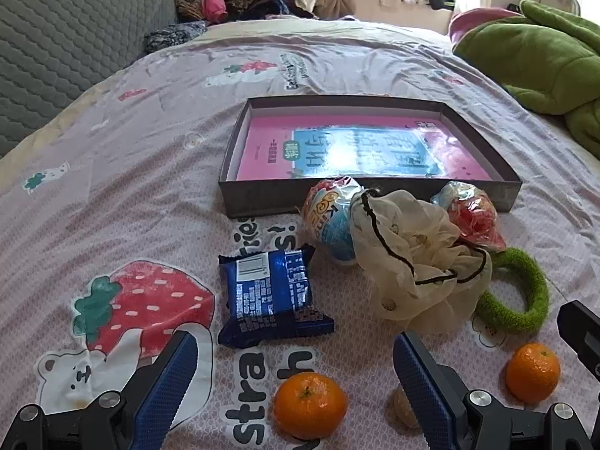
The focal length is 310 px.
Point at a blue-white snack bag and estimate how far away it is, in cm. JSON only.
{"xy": [269, 295], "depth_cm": 18.4}
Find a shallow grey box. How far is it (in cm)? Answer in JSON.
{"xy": [242, 199], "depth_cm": 26.6}
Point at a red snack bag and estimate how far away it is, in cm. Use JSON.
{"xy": [475, 213], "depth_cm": 19.6}
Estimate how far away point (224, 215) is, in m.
0.27
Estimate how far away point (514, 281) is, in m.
0.21
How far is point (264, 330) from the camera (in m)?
0.18
